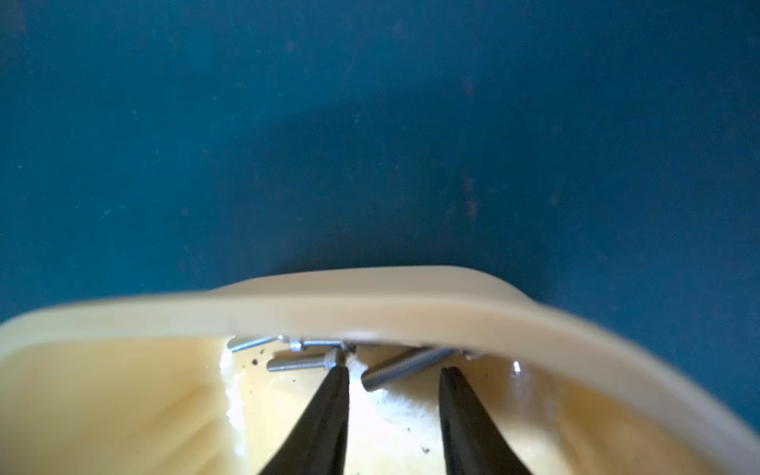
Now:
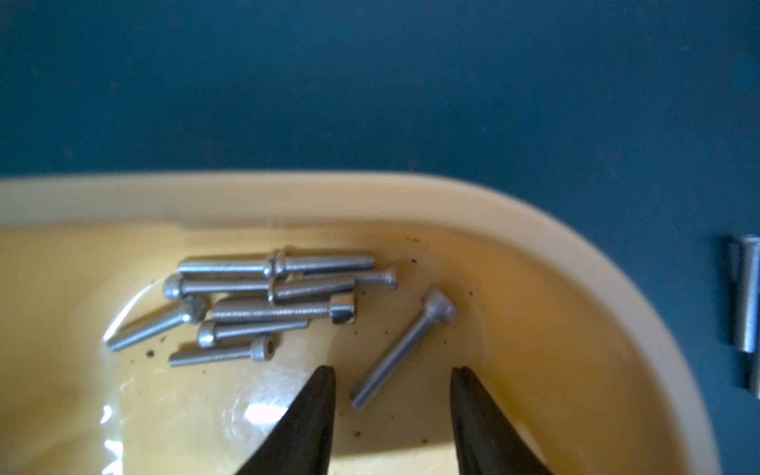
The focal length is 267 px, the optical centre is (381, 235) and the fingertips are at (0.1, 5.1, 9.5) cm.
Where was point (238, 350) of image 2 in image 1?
[316, 360]
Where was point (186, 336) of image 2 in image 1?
[278, 347]
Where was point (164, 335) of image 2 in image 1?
[263, 348]
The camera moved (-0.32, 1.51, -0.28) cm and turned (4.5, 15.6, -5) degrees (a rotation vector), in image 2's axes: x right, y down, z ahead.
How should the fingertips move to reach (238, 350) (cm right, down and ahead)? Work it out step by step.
Match in image 1: (316, 360)
Lens distortion: small
With the camera's turn undone = (316, 360) rotated by (-4.5, -15.6, 5) degrees = (212, 394)
Disparity in y = 394 - 350 = 44 px
Pixels from centre = 394 - 235 = 159 px
Depth = (focal length · move down - pixels from centre · move ahead) / disparity = (267 · 1.51 - 159 · (-0.28)) / 44 = (403.17 - (-44.52)) / 44 = 447.69 / 44 = 10.2 cm
Right of the camera ≈ -5.5 cm
Down from the camera ≈ 4.1 cm
Offset = (right, down, depth) - fingertips = (-5.5, 4.1, 10.2) - (0.1, 5.1, 9.5) = (-5.6, -1.0, 0.7) cm
Between the fingers? no
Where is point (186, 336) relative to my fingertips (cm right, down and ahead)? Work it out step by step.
Match in image 1: (278, 347)
Lens distortion: small
With the camera's turn undone = (278, 347) rotated by (-4.5, -15.6, 5) degrees = (162, 380)
Disparity in y = 380 - 336 = 44 px
Pixels from centre = 380 - 235 = 145 px
Depth = (focal length · move down - pixels from centre · move ahead) / disparity = (267 · 1.51 - 145 · (-0.28)) / 44 = (403.17 - (-40.6)) / 44 = 443.77 / 44 = 10.1 cm
Right of the camera ≈ -7.4 cm
Down from the camera ≈ 3.6 cm
Offset = (right, down, depth) - fingertips = (-7.4, 3.6, 10.1) - (0.1, 5.1, 9.5) = (-7.5, -1.5, 0.6) cm
Between the fingers? no
